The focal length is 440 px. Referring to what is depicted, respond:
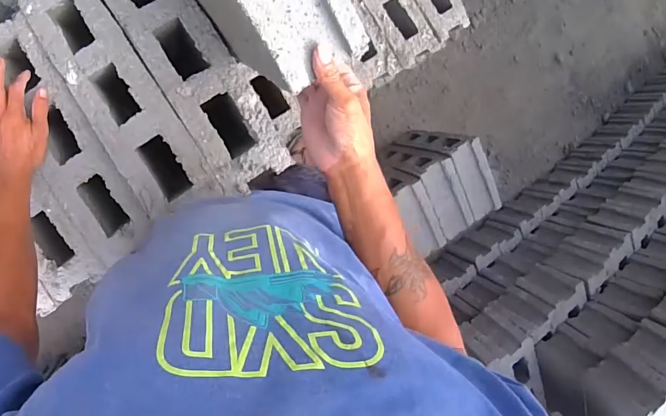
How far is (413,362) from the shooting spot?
9.32 inches

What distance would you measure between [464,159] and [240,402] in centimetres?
99.1

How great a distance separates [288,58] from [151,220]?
0.950 feet

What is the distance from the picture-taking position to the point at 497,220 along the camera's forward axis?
1482 millimetres

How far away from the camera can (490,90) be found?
1.499m

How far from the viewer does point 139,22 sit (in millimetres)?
477

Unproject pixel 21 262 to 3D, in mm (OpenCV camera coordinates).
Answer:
(-312, 58, 363)

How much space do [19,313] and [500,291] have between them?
3.684 feet

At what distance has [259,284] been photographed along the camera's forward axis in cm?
28.4

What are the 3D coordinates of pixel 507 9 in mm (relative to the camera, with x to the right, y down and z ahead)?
(708, -719, 1460)

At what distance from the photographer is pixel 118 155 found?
19.64 inches

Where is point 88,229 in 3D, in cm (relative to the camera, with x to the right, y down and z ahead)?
(-32.1, 3.0, 51.7)

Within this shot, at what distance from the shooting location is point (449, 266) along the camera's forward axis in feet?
4.595

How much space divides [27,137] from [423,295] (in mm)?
488

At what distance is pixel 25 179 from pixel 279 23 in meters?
0.355

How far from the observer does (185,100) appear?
1.677 ft

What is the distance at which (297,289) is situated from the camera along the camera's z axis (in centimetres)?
28.3

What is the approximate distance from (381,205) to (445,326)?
0.137 m
